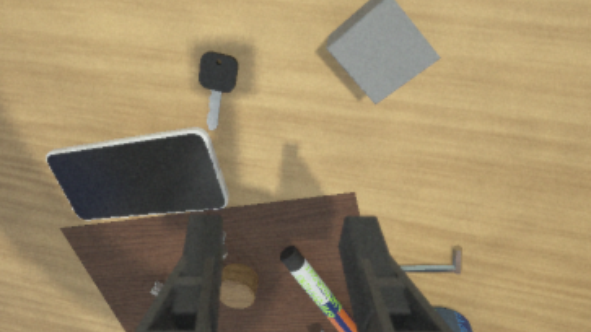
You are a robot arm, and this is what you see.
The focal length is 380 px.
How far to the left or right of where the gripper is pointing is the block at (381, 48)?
Right: 5.9 cm
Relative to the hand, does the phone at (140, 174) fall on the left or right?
Left
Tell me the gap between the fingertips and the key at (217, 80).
Approx. 16.1 cm
